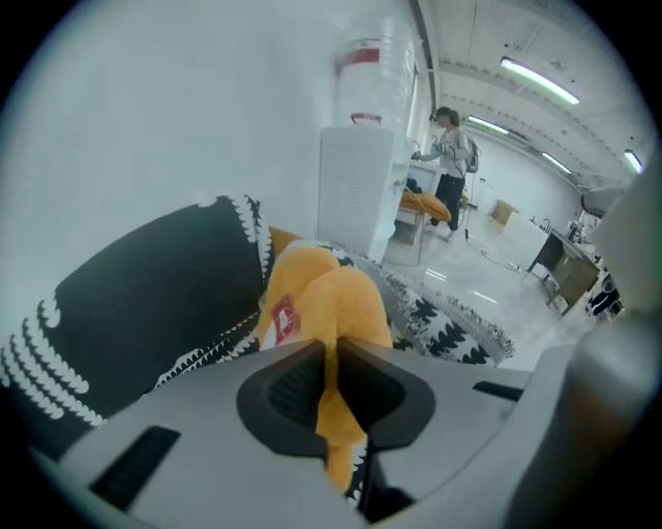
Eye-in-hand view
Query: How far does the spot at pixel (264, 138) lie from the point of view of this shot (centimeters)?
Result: Around 35.9 centimetres.
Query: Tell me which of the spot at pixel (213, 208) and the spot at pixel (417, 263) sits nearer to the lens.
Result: The spot at pixel (213, 208).
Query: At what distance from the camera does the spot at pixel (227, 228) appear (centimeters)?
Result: Around 32.3 centimetres.
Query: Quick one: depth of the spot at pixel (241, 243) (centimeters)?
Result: Around 35.3 centimetres.
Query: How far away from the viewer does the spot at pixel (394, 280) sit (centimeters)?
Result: Around 28.3 centimetres.
